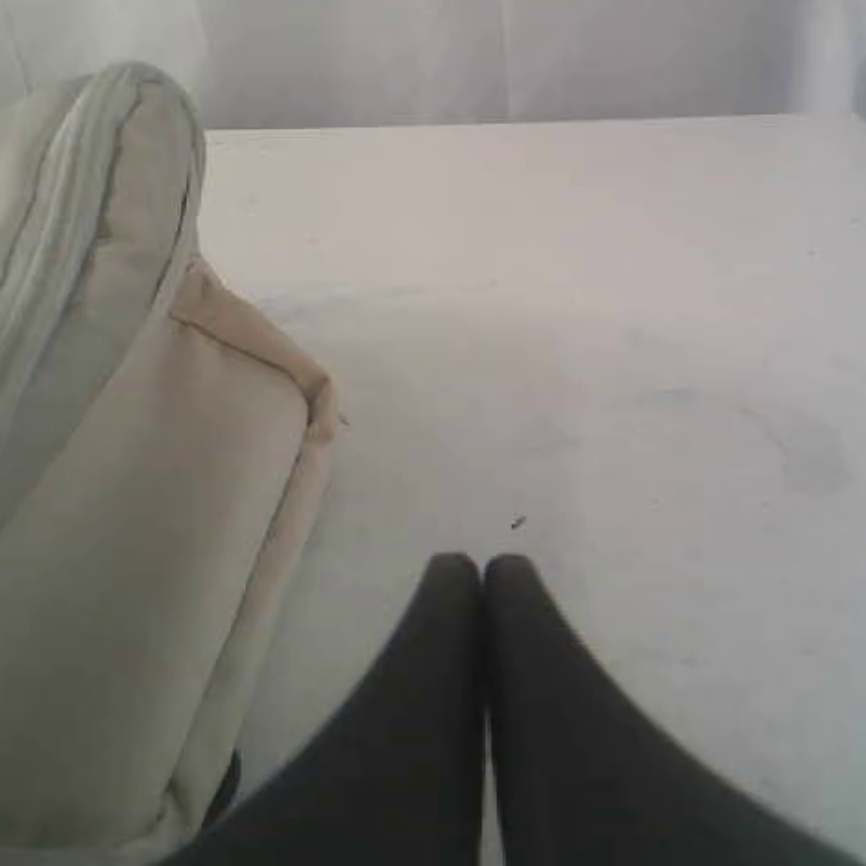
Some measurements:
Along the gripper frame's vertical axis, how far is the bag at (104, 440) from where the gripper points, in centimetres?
Down by 5.7 centimetres.
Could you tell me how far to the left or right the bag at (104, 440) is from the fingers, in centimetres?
Left by 12.8 centimetres.
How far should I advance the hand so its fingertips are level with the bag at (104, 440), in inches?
7.8 inches.
